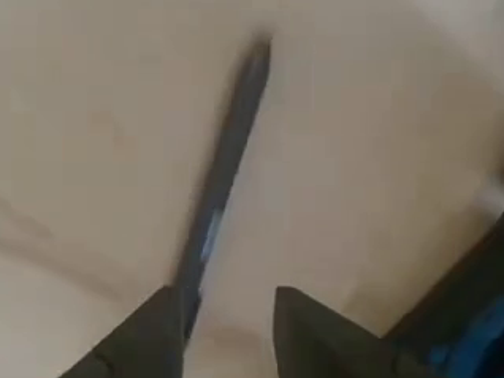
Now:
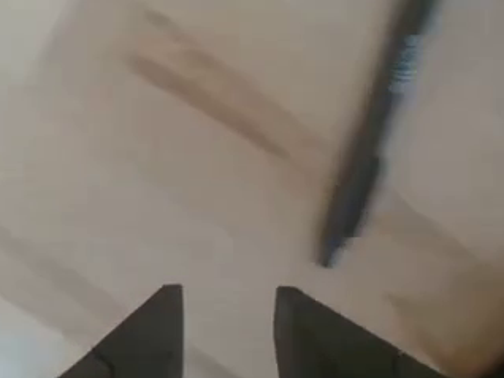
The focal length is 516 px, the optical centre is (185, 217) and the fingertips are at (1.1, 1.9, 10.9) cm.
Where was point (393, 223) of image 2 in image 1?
[213, 332]
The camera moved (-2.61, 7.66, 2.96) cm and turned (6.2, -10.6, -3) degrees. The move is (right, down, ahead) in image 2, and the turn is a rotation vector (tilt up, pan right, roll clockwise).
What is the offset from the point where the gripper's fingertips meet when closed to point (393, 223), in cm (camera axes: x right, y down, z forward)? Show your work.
Same point in image 1: (213, 332)
Lens distortion: small
Corrected for the turn = (213, 332) rotated by (-6.2, 10.6, 3) degrees = (305, 400)
Disparity in y = 400 - 223 = 177 px
Pixels from centre = 400 - 217 = 183 px
Depth = (focal length · move down - pixels from centre · move ahead) / disparity = (516 · 7.66 - 183 · 2.96) / 177 = (3952.56 - 541.68) / 177 = 3410.88 / 177 = 19.3 cm
Right of the camera = (x - centre x) · depth / focal length = (393 - 185) · 19.3 / 516 = 7.8 cm
Down from the camera = (y - centre y) · depth / focal length = (223 - 217) · 19.3 / 516 = 0.2 cm
Offset = (right, down, depth) - fingertips = (7.8, 0.2, 19.3) - (1.1, 1.9, 10.9) = (6.7, -1.7, 8.4) cm
If I closed now, would that point be between the fingertips? no
